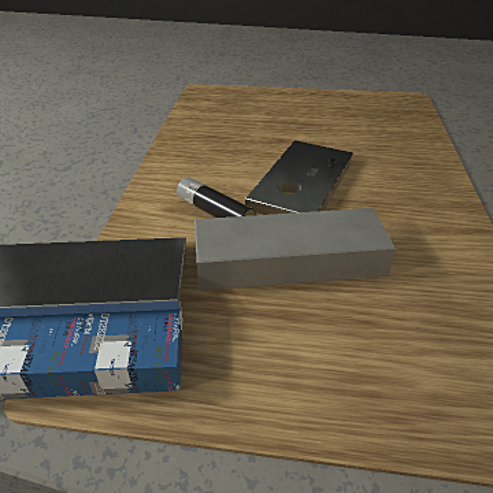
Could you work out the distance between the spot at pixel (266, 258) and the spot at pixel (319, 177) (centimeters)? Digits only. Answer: 12.4
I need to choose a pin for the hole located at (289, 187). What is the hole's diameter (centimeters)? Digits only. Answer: 1.9
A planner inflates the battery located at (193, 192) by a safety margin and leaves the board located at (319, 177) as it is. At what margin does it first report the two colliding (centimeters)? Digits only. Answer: 0.9
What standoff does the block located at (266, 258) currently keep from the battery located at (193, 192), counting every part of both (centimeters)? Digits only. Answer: 0.9
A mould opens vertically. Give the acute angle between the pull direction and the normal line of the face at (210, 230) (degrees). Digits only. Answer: 0
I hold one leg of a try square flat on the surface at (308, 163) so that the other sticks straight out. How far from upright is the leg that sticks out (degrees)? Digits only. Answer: 2
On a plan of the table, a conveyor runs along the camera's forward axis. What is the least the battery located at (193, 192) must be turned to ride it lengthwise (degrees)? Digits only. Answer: 50
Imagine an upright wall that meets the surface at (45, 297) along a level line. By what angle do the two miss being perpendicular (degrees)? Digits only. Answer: 16
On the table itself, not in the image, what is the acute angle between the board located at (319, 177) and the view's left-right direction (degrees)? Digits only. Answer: 65
